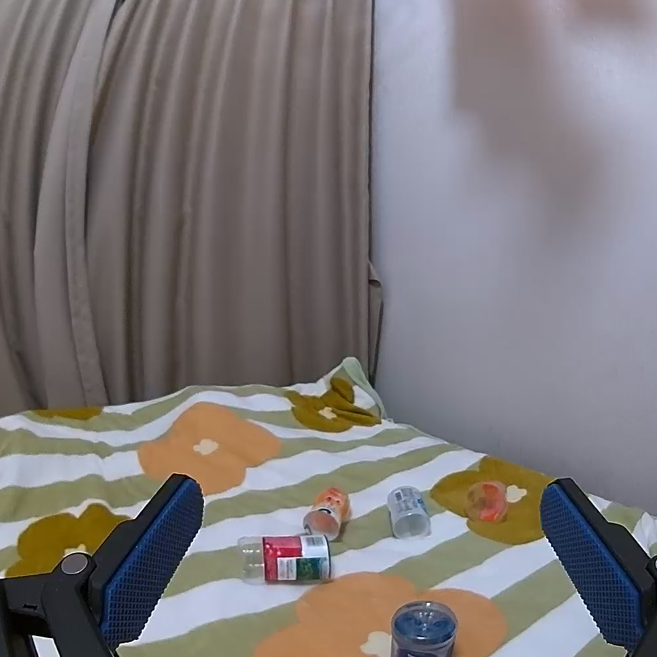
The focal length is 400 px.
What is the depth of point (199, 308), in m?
1.01
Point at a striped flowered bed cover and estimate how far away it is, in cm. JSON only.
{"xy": [47, 487], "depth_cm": 53.9}
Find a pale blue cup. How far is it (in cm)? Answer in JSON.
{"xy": [408, 511], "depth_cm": 60.7}
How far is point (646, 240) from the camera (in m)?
0.64
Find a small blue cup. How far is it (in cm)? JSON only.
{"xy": [424, 644], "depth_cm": 29.6}
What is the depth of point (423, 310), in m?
1.12
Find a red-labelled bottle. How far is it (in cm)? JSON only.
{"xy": [287, 559], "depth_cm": 47.6}
